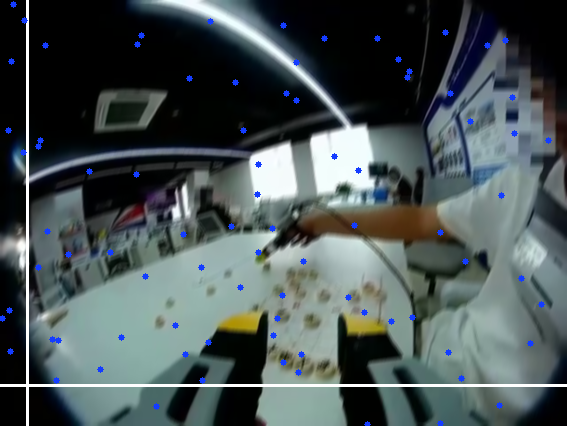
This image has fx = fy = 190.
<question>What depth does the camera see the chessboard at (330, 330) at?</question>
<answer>Maybe 27.6 centimeters.</answer>
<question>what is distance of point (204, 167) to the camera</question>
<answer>575.7 centimeters or so.</answer>
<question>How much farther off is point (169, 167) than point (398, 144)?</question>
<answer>Roughly 70.5 centimeters.</answer>
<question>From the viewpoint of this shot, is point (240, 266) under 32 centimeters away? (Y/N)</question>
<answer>N.</answer>
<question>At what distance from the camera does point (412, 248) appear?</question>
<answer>That's 111.2 centimeters.</answer>
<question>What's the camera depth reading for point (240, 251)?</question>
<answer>I'd say 86.1 centimeters.</answer>
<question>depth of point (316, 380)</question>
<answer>It's roughly 18.0 centimeters from the lens.</answer>
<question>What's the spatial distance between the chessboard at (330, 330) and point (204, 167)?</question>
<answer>Just about 682.6 centimeters.</answer>
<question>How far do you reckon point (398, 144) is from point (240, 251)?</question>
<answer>Approximately 465.7 centimeters.</answer>
